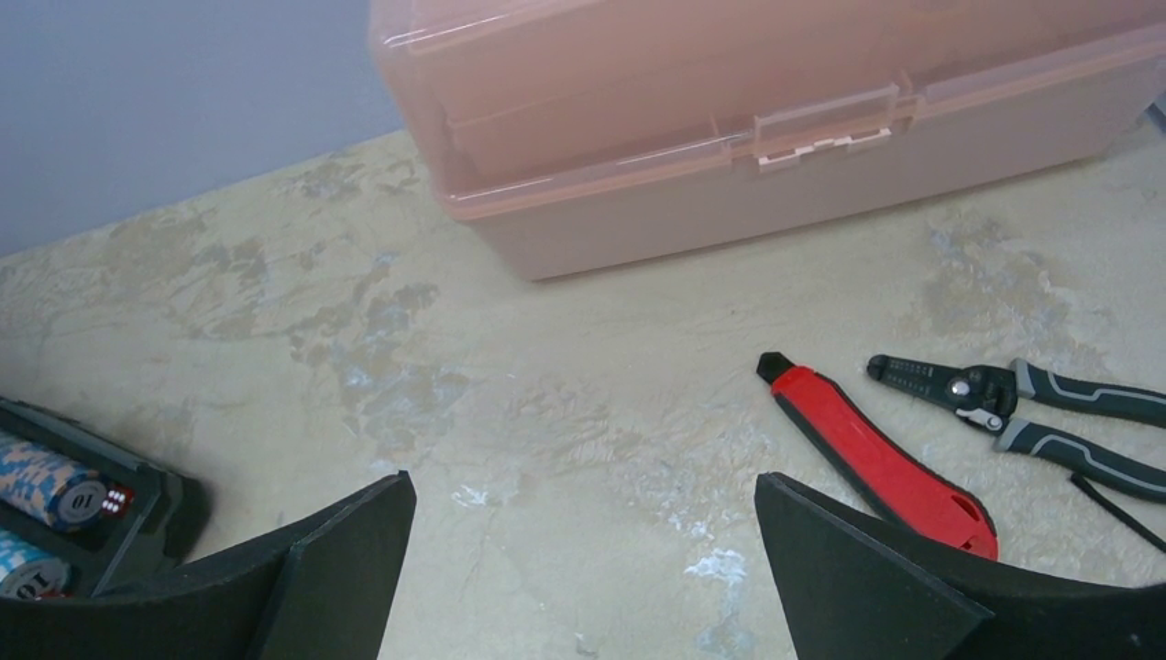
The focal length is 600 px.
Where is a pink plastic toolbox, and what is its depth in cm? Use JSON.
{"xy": [641, 129], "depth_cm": 31.9}
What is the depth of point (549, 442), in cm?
38.8
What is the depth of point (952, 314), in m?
0.36
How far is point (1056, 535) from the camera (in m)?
0.31
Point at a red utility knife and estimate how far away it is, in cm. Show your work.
Pixel: (905, 491)
Endpoints: (855, 487), (892, 441)
Span in the image = √((892 - 855)² + (487 - 441)²) = 59 px
Actual span ≈ 3.2 cm
Depth = focal length · actual span / span in the image = 600 · 3.2 / 59 = 32.5 cm
